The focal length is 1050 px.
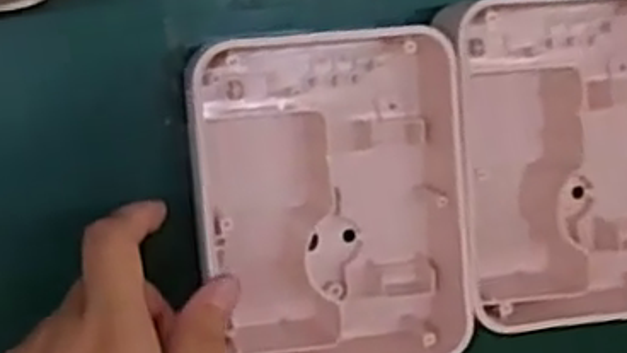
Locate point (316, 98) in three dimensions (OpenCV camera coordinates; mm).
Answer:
(1, -31, 423)

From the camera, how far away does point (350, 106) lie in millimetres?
427

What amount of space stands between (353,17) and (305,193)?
0.074 metres

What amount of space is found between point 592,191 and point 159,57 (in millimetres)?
187

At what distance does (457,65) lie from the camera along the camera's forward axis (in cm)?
39.4

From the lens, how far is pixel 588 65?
17.46 inches

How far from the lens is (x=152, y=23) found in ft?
1.337

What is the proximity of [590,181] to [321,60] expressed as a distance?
0.124 m

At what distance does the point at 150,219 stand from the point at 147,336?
52 mm

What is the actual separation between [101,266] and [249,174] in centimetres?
9.0

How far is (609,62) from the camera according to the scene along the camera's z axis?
0.447m

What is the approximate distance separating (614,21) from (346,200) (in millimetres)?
134

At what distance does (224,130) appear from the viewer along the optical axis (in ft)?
1.345

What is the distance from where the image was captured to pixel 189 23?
41.1 cm

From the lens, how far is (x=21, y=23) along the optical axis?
1.316 feet

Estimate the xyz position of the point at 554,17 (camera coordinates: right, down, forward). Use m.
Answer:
(0.098, -0.065, 0.435)

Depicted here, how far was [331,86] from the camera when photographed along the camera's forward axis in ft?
1.389

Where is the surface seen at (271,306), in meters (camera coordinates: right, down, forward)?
(-0.017, 0.051, 0.424)
